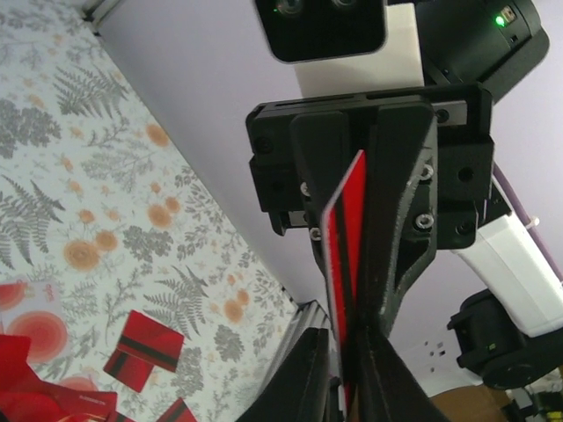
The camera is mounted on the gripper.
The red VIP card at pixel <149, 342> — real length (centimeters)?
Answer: 8.0 cm
